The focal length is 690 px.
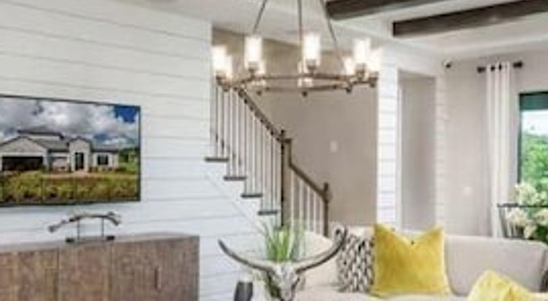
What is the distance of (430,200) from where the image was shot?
919 centimetres

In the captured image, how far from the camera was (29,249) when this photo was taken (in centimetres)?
449

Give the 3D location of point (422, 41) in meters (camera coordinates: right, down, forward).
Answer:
(1.63, -1.20, 8.10)

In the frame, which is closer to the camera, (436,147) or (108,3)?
(108,3)

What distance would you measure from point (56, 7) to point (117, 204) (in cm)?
160

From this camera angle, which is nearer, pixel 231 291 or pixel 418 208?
pixel 231 291

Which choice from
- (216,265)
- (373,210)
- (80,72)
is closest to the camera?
(80,72)

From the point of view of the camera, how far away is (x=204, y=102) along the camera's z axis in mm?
6344

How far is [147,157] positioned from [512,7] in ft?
12.0

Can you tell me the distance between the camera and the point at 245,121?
290 inches

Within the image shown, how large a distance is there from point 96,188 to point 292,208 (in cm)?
309

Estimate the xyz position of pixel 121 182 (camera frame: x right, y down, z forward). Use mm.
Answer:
(-1229, 253, 5446)

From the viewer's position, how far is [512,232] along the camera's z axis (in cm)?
760

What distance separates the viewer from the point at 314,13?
21.6ft

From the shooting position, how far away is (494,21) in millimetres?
6940

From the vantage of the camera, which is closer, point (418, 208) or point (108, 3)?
point (108, 3)

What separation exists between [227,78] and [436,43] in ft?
15.5

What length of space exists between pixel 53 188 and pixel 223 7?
83.6 inches

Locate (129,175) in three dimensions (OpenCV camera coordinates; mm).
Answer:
(-1176, 206, 5515)

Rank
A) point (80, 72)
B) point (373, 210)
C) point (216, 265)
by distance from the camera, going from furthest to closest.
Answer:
point (373, 210)
point (216, 265)
point (80, 72)

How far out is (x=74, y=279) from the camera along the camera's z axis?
463 centimetres

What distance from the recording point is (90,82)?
5388 millimetres

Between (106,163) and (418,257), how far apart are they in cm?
244
